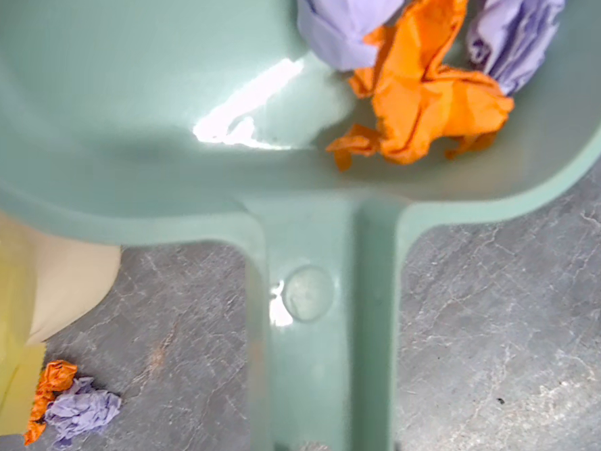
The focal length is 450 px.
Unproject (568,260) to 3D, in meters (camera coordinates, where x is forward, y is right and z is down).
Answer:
(0.324, 0.176, 0.022)

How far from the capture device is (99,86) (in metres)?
0.092

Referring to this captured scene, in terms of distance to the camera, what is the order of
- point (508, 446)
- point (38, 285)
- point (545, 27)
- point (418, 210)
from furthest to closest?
point (508, 446)
point (38, 285)
point (545, 27)
point (418, 210)

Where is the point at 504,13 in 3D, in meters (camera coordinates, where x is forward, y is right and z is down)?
(0.113, 0.047, -0.046)

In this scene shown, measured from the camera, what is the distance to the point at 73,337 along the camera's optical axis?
1.126 feet

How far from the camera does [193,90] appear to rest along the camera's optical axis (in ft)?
0.325

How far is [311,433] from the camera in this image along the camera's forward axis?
9.3 cm

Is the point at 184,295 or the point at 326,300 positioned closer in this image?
the point at 326,300

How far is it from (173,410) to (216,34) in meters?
0.305

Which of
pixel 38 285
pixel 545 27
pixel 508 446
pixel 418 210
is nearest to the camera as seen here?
pixel 418 210

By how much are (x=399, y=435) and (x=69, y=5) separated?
0.323 meters

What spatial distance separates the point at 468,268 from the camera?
328 mm

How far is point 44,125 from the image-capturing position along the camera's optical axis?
8.9 centimetres

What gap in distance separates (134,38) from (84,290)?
0.230 m

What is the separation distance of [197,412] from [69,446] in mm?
111

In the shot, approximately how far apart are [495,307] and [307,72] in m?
0.269

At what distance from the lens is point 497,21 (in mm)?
114

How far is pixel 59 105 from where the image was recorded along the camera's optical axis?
0.090 m

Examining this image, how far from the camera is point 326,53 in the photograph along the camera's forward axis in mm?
106

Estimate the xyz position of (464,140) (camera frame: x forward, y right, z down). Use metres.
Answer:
(0.118, 0.040, -0.020)

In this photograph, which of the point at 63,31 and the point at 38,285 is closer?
the point at 63,31

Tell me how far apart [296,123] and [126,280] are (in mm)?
276

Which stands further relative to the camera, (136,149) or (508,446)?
(508,446)
